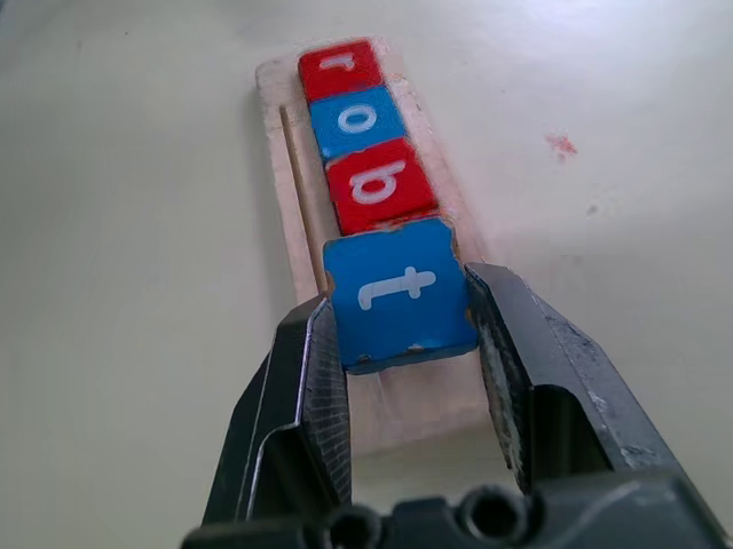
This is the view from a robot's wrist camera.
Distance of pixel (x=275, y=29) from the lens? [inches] About 8.4in from the camera.
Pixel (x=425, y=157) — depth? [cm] I'd say 15.6cm.
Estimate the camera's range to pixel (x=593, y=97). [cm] Roughly 17.4cm.
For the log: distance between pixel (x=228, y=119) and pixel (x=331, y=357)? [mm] The distance is about 133mm.
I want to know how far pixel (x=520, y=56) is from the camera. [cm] Approximately 18.9cm.
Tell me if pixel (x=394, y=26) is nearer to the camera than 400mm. Yes
